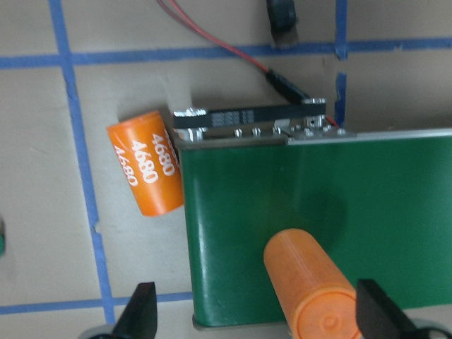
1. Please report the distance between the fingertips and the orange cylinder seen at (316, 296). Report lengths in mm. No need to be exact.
55
